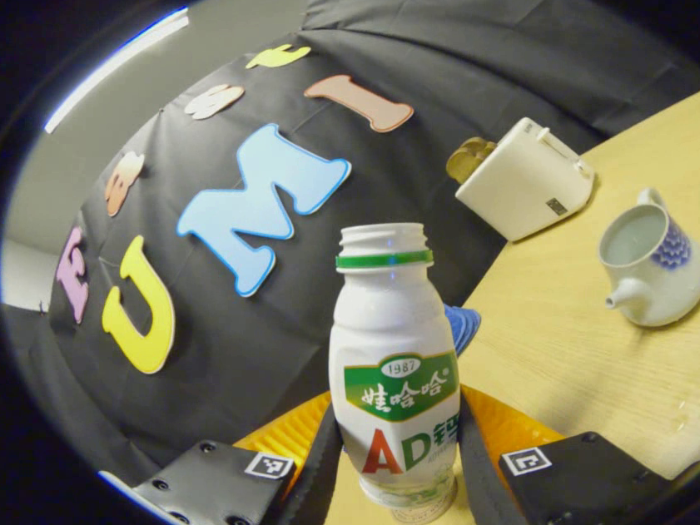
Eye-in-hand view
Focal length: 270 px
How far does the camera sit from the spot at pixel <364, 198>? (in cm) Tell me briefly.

Around 56.6 centimeters.

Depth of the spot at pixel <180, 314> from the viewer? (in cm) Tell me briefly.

The spot at pixel <180, 314> sits about 55.2 centimeters away.

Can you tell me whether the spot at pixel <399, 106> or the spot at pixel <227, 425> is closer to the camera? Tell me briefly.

The spot at pixel <227, 425> is the nearer one.

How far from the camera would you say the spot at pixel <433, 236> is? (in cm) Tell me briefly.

It's 55.0 centimeters away.

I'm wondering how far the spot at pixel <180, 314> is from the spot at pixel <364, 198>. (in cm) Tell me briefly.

Straight line: 54.4 centimeters.

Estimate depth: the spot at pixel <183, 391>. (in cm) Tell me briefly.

Somewhere near 52.3 centimeters.

